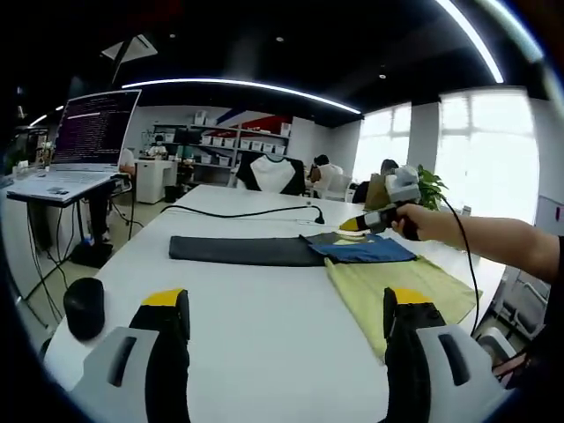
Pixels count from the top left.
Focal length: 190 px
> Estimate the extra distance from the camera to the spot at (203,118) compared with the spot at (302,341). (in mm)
Something like 4244 mm.
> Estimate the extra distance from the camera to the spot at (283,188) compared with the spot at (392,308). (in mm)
Something like 1185 mm.
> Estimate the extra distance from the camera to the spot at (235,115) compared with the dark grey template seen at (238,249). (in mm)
Something like 4484 mm.
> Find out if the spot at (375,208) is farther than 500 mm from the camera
Yes
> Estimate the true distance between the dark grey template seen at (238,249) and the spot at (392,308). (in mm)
Approximately 325 mm.
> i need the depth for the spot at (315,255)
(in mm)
The depth is 395 mm.
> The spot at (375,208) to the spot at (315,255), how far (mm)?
Roughly 860 mm.
